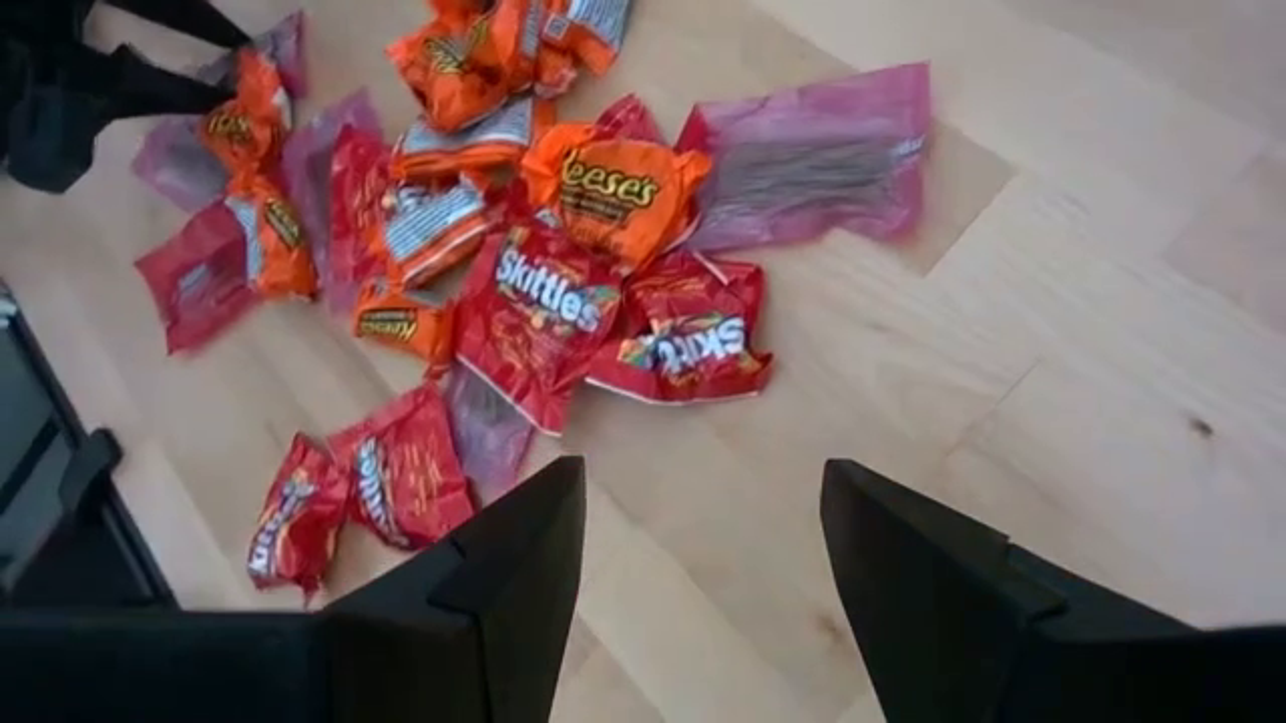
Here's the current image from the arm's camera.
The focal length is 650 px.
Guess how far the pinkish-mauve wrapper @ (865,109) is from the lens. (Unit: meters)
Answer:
Roughly 0.238 m.
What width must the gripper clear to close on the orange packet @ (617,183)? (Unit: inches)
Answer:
Approximately 1.7 in.
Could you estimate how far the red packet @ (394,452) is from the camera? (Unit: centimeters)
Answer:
Looks like 29.7 cm.
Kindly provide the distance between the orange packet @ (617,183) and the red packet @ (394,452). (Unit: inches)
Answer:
Around 6.3 in, point to point.
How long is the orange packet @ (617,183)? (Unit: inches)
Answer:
2.8 in or so.
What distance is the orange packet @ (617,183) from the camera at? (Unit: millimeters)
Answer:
247 mm, roughly.
